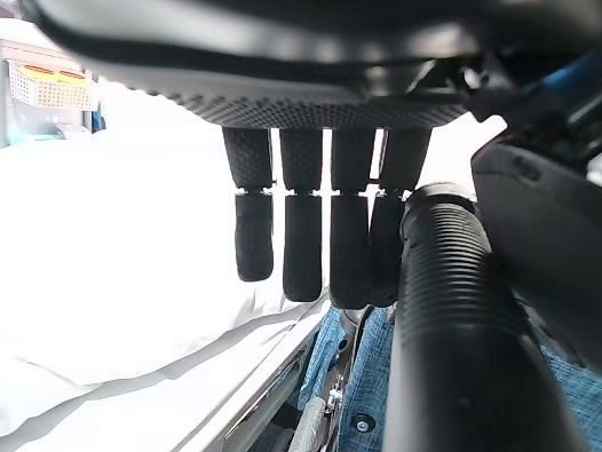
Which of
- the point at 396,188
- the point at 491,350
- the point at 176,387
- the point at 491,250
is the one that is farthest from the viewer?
the point at 176,387

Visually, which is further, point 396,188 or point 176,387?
point 176,387

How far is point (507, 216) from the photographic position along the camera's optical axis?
6.4 cm

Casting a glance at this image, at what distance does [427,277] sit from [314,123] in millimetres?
44

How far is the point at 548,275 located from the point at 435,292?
0.84 inches

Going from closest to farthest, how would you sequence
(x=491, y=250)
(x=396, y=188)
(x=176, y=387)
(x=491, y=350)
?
(x=491, y=350) → (x=491, y=250) → (x=396, y=188) → (x=176, y=387)

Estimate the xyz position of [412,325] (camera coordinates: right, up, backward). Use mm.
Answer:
(20, -18, -59)

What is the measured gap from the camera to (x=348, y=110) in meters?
0.073

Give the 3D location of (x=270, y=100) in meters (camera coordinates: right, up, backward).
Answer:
(-0.006, 0.025, -0.072)

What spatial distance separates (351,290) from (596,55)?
0.297ft

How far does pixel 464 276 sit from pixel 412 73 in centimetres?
3.8

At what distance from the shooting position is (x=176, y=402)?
1.015ft

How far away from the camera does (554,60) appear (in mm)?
54

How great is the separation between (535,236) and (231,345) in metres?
0.365

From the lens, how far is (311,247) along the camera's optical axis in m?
0.124

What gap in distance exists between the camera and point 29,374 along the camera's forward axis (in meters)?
0.264

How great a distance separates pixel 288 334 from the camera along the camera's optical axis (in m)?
0.421

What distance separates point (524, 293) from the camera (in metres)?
0.066

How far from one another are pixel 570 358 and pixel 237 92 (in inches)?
3.26

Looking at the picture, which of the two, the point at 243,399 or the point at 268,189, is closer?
the point at 268,189

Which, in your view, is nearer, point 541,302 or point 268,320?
point 541,302

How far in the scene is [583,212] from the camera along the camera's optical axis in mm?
51

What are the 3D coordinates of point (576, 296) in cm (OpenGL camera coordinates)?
(4.9, -1.3, -5.7)
